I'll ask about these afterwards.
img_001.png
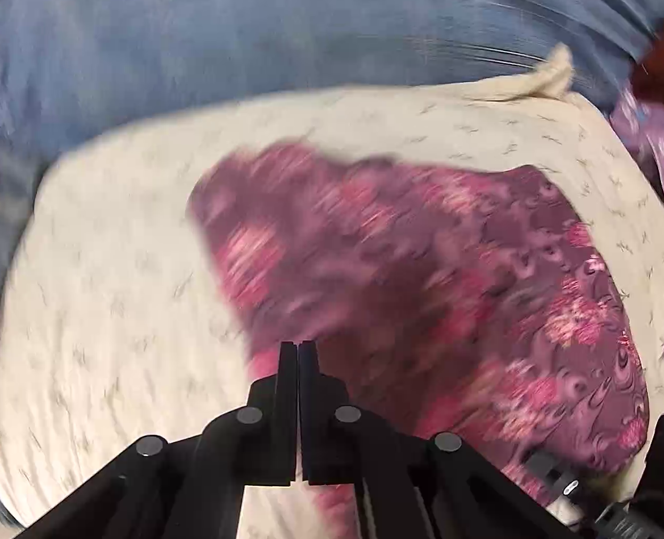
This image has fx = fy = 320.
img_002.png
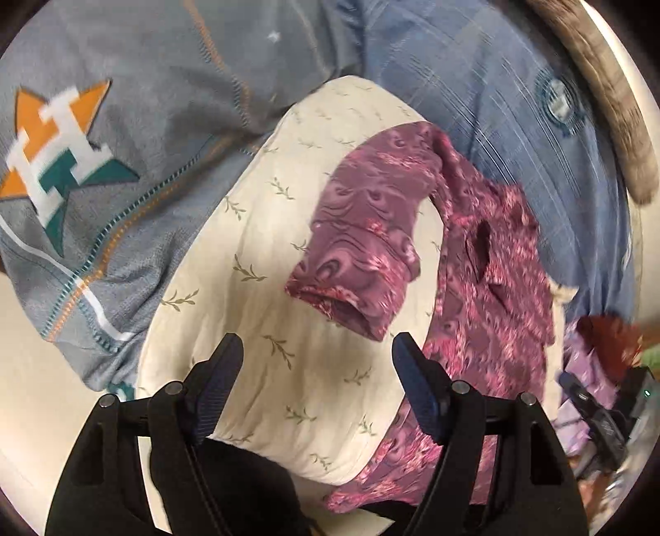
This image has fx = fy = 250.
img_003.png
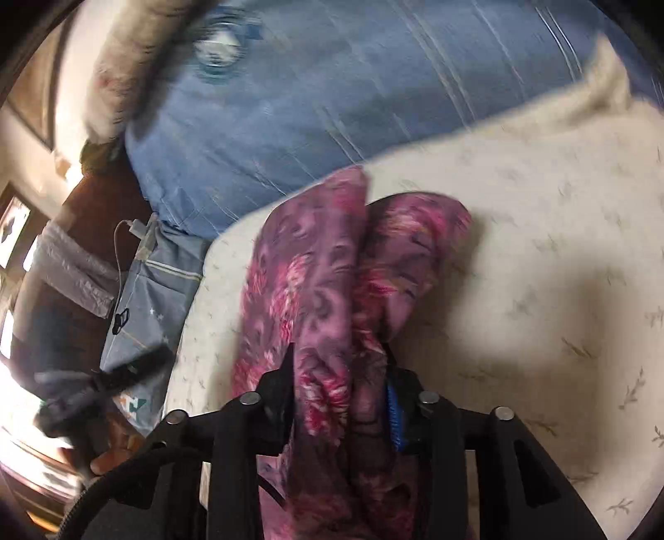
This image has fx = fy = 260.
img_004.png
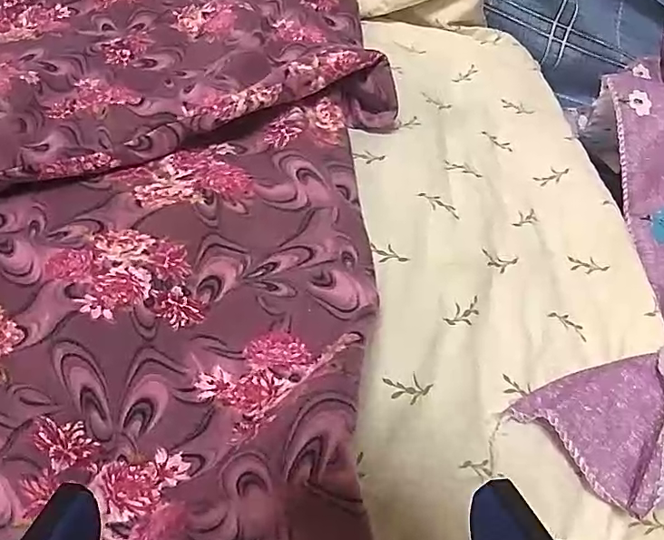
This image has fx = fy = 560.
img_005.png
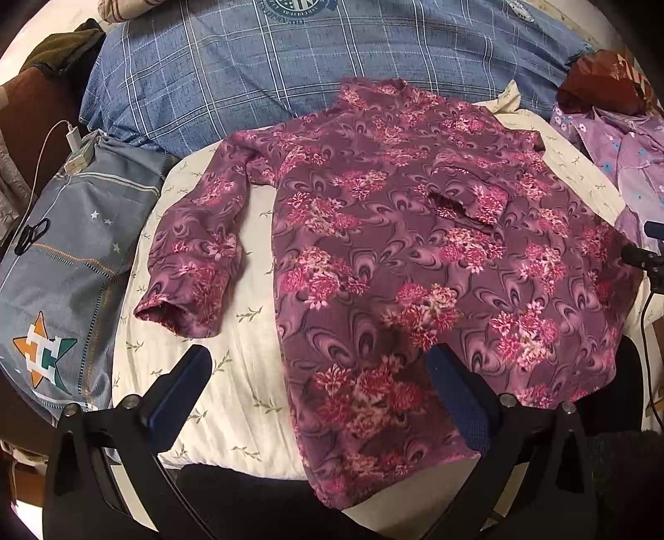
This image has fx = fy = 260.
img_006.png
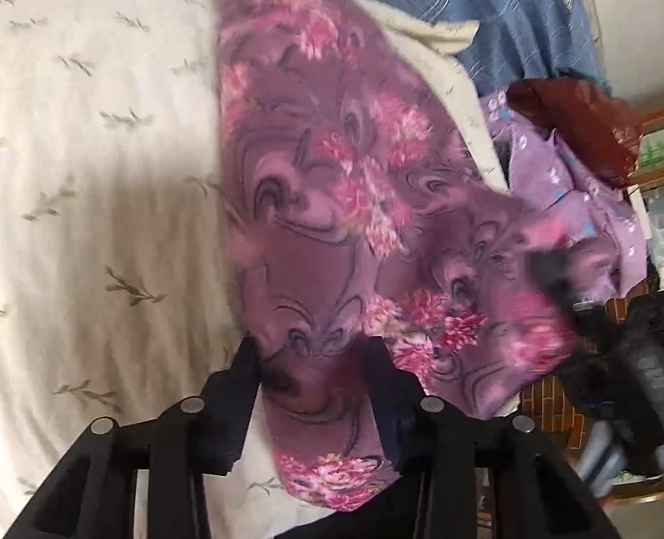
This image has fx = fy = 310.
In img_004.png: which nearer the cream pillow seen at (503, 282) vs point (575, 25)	The cream pillow seen at (503, 282)
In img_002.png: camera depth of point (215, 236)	15.3 cm
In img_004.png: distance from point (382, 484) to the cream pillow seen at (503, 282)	13.5 cm
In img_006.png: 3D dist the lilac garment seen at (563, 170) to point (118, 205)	64.7 cm
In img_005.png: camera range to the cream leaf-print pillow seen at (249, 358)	18.9 cm
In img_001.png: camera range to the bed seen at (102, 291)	22.7 cm
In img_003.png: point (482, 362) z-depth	15.9 cm
